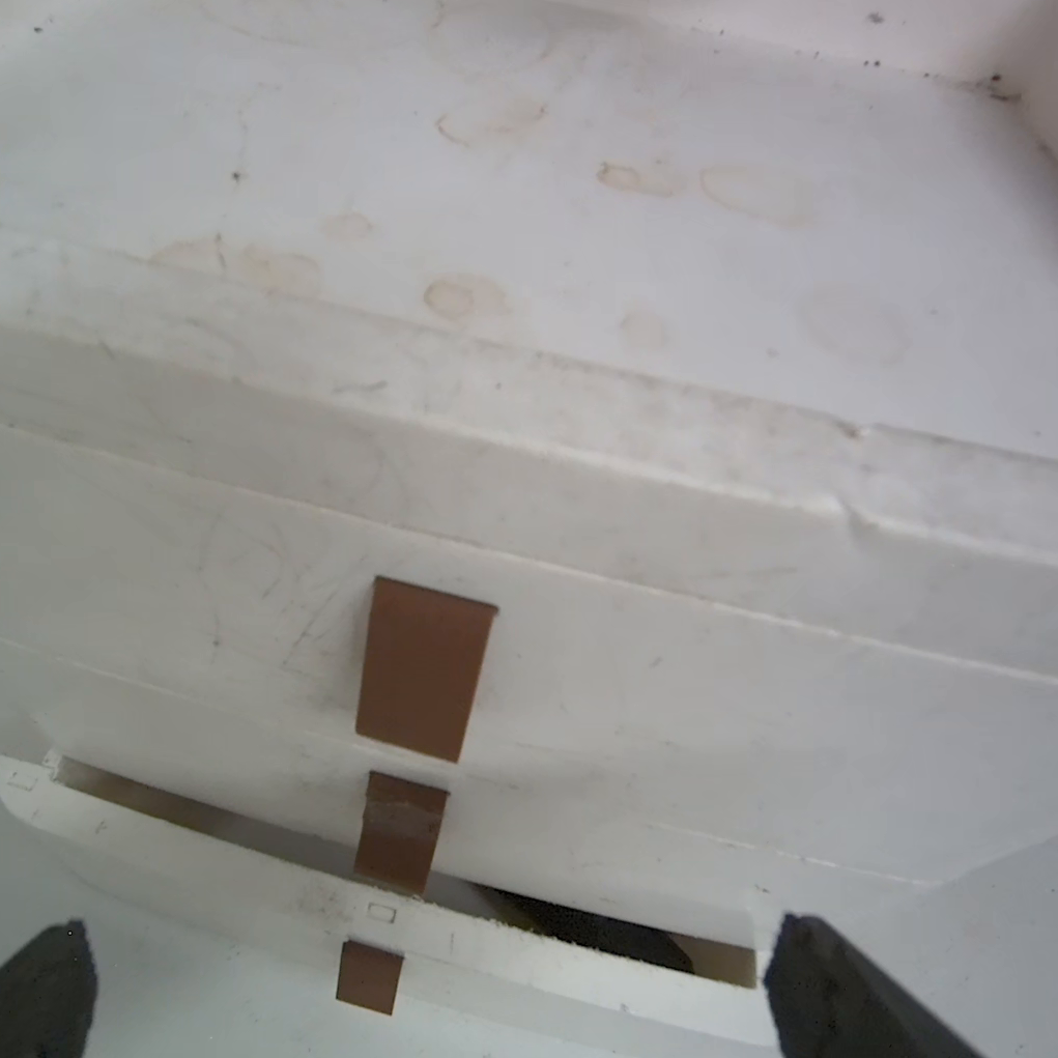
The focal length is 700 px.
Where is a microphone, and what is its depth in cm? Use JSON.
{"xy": [596, 936], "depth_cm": 21.8}
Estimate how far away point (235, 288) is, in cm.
9.9
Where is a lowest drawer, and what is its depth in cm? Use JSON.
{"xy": [207, 882], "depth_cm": 21.6}
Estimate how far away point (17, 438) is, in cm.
11.0
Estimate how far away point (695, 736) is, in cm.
12.7
